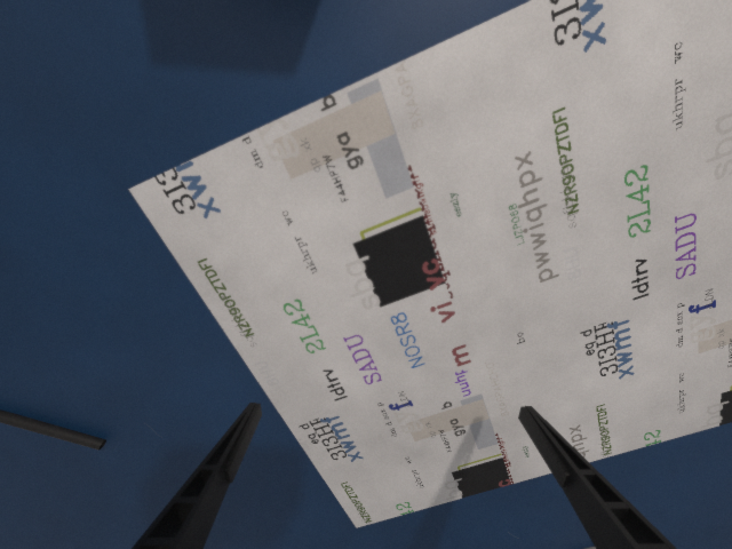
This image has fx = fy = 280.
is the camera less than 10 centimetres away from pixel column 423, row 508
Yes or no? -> No.
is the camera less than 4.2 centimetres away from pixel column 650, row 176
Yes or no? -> No.
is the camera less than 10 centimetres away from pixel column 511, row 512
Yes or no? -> No.
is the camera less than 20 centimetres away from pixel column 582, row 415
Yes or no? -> Yes.
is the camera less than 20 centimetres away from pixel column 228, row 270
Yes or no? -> Yes.
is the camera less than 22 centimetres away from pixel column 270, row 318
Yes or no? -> Yes.
